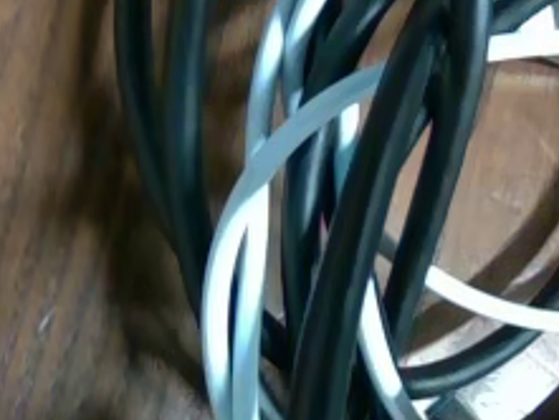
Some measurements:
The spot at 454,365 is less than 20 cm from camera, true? yes
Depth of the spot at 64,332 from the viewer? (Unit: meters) ~0.103 m
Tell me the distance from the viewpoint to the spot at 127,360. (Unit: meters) ~0.105 m
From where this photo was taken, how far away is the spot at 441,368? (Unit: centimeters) ~11.1 cm
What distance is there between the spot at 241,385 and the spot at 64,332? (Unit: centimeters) ~2.7 cm
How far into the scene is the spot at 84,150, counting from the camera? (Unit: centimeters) ~10.8 cm
